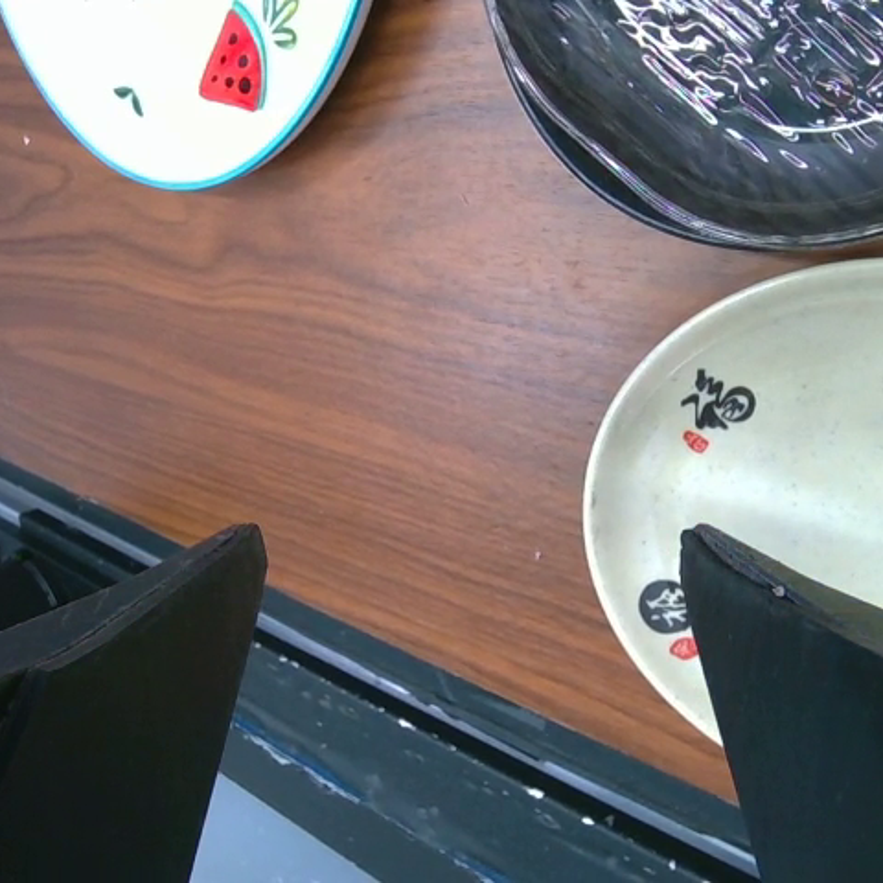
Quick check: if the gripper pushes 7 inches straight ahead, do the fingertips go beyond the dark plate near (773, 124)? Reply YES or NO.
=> YES
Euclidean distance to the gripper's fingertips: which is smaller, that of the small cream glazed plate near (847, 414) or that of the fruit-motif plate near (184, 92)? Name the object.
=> small cream glazed plate
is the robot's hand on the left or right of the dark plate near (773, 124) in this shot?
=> left
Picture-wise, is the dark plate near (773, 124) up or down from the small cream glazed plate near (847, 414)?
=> up
